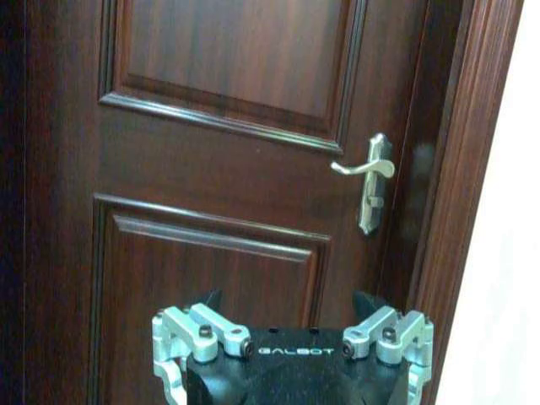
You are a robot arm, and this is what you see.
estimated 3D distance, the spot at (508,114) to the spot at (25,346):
0.941 m.
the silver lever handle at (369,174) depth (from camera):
0.533 m.
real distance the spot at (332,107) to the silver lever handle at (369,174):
0.119 m.
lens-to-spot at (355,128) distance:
0.535 m.
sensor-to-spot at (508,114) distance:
0.456 m.
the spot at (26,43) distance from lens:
0.466 m.
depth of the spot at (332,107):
0.527 m.
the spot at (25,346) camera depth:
0.541 m.
